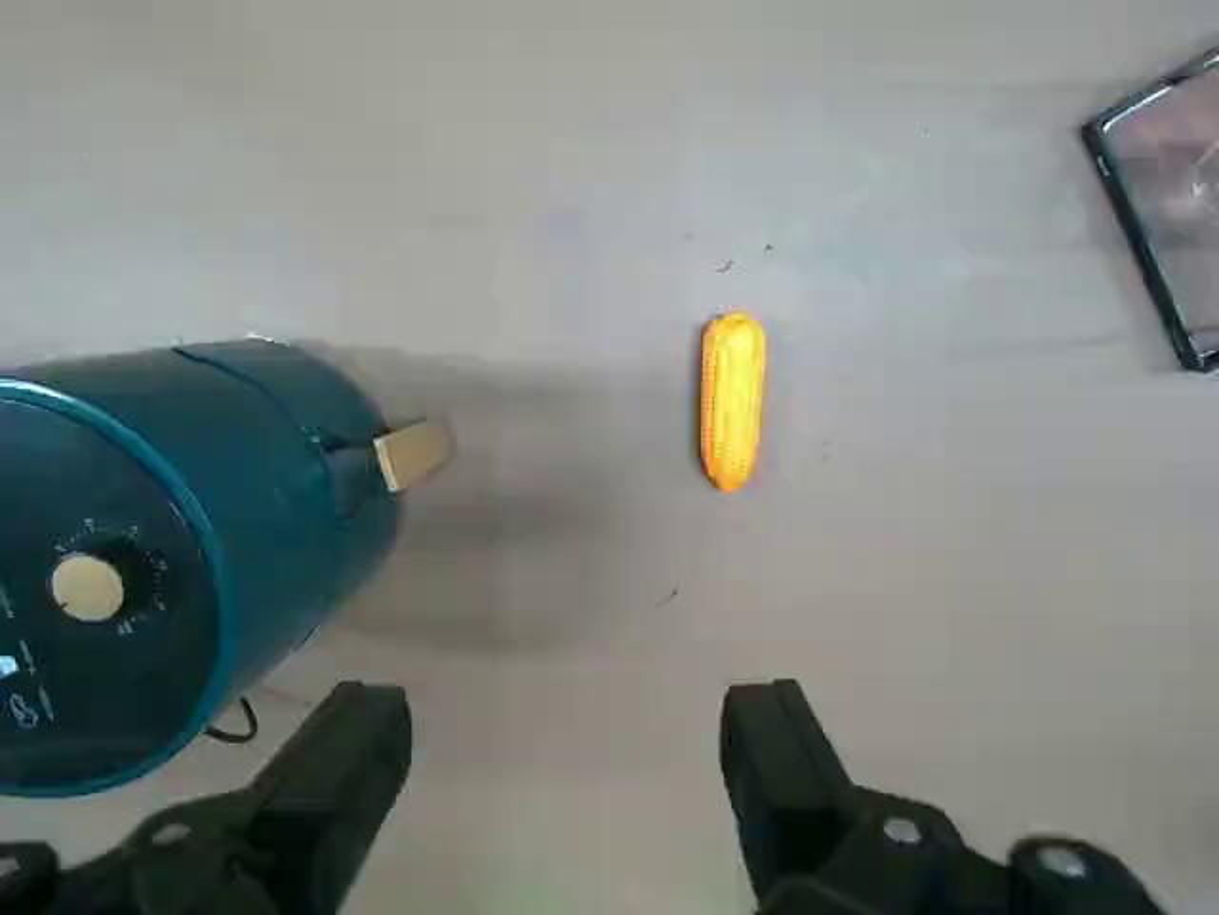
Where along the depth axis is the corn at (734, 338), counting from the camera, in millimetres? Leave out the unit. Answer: 531
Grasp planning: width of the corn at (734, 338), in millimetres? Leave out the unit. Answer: 45
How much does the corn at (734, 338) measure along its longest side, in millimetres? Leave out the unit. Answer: 132
